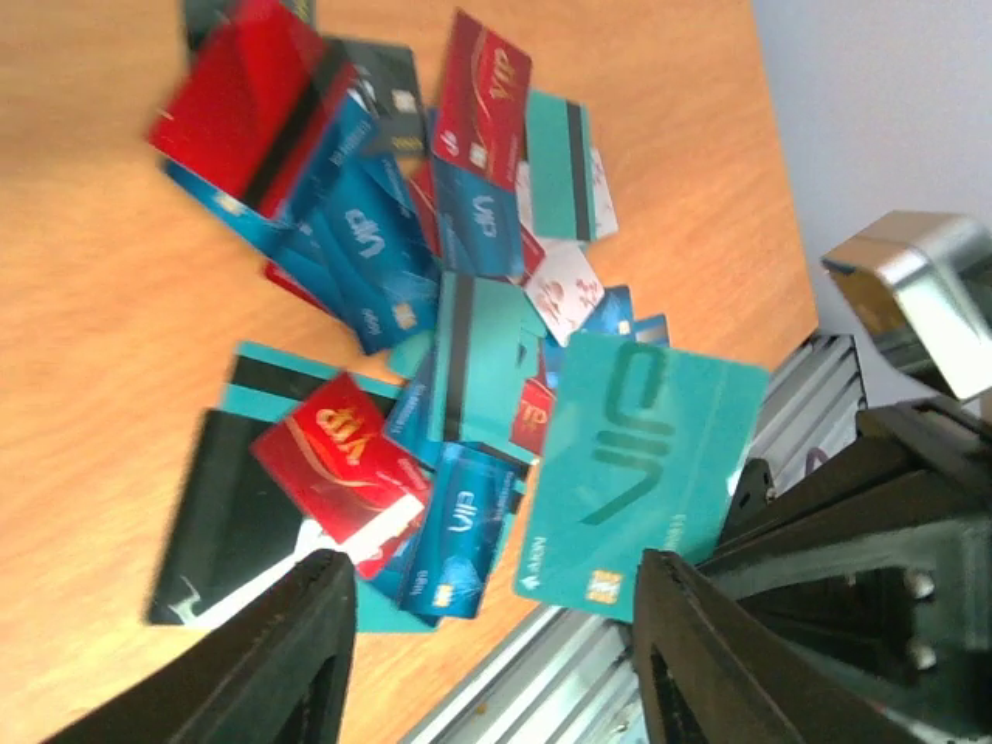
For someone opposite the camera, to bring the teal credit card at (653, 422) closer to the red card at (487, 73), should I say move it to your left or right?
Right.
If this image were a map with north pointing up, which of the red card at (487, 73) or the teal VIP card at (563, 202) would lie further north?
The red card.
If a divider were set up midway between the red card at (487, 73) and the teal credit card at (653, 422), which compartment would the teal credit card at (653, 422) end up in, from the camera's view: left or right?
Right.
